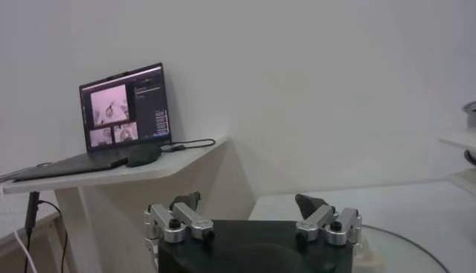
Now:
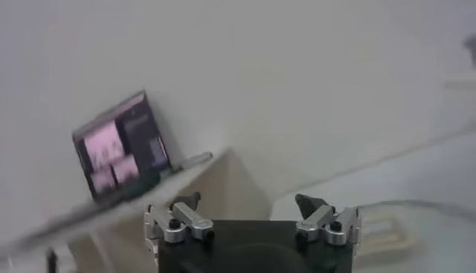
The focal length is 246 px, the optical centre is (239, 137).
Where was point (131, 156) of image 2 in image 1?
[134, 123]
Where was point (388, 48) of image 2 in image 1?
[401, 84]
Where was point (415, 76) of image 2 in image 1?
[418, 116]
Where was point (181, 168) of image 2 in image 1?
[182, 148]
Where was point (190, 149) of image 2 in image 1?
[193, 129]
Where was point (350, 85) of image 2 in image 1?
[357, 109]
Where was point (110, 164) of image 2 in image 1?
[111, 125]
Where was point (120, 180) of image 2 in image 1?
[117, 141]
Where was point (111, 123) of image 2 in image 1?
[122, 87]
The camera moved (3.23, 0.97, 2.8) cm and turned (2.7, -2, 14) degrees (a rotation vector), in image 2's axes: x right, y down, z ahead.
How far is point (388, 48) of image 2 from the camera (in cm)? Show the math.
Match in image 1: (401, 84)
Lens distortion: small
Corrected for the turn = (401, 84) rotated by (-2.7, 2, -14) degrees = (395, 56)
Shift in y = 56 - 48 = 8 px, too small to triangulate
Depth by eye ~ 57.4 cm
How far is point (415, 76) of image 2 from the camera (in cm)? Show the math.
Match in image 1: (418, 116)
Lens distortion: small
Corrected for the turn = (418, 116) rotated by (-2.7, 2, -14) degrees = (421, 83)
Shift in y = 83 - 76 = 7 px, too small to triangulate
Depth by eye ~ 57.1 cm
